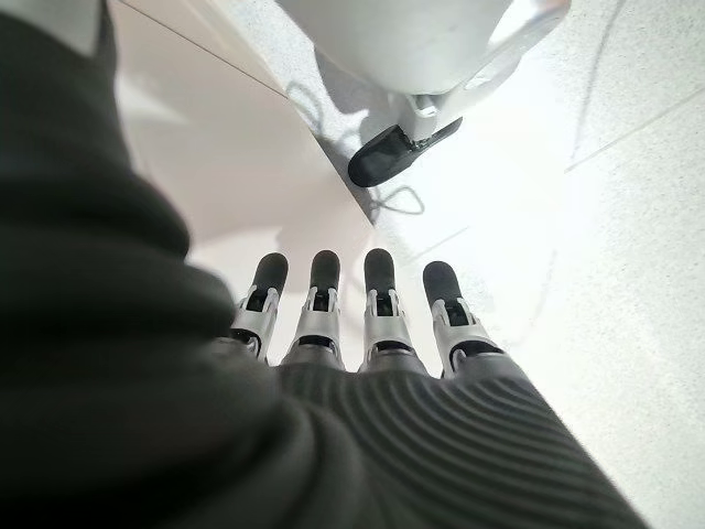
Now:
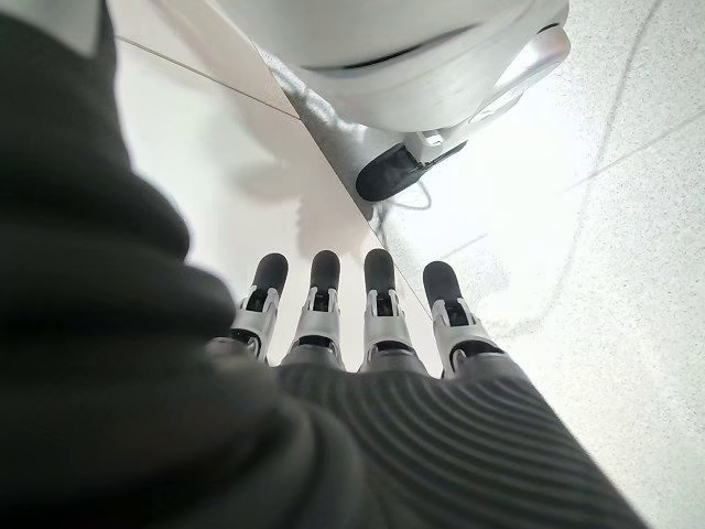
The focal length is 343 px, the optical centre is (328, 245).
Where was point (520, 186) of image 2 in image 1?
[516, 170]
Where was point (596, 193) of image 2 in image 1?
[593, 175]
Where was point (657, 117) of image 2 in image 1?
[653, 96]
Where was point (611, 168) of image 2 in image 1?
[608, 149]
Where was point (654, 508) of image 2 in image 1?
[656, 498]
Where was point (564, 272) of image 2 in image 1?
[561, 257]
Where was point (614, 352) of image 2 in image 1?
[612, 338]
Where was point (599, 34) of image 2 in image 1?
[594, 13]
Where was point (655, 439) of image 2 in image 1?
[656, 427]
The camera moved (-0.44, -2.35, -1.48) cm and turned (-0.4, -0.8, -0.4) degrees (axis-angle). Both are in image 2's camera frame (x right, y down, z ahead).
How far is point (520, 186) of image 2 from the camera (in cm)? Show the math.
Match in image 1: (516, 170)
Lens distortion: small
Without the rotation = (516, 170) rotated by (0.4, 0.8, 0.4) degrees = (523, 168)
Disparity in y = 168 - 186 = -18 px
Pixels from centre = 168 - 245 = -77 px
Depth = (focal length · move down - pixels from centre · move ahead) / disparity = (343 · (-2.35) - (-77) · (-1.48)) / (-18) = (-806.05 - 113.96) / (-18) = -920.01 / (-18) = 51.1 cm
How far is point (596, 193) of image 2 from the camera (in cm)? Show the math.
Match in image 1: (593, 175)
Lens distortion: too large to triangulate
Depth ≈ 47.8 cm
